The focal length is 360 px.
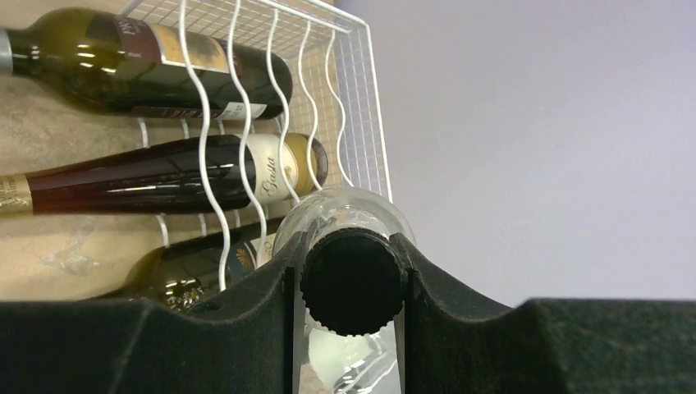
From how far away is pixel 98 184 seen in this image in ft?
0.832

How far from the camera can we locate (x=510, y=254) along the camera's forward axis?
0.452m

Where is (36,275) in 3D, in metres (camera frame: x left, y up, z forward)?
(0.236, -0.054, 0.262)

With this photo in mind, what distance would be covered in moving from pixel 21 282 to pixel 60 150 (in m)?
0.102

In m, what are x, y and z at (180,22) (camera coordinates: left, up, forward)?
(0.121, 0.126, 0.247)

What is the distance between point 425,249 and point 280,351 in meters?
0.457

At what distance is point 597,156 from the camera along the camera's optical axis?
399 mm

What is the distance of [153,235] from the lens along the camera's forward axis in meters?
0.331

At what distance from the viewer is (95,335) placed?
0.107 feet

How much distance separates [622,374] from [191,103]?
0.327 meters

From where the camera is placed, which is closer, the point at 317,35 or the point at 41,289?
the point at 41,289

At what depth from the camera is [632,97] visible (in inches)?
15.00

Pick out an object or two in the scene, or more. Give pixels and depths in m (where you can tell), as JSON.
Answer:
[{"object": "white wire wine rack", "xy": [361, 98]}, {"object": "label", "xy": [139, 41], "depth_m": 0.253}, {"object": "clear glass wine bottle", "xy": [345, 210]}]

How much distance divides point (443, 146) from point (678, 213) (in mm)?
268

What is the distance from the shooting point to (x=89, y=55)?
235 mm

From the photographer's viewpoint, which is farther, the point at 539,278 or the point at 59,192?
the point at 539,278

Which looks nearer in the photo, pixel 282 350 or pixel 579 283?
pixel 282 350

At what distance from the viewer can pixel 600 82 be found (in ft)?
1.307
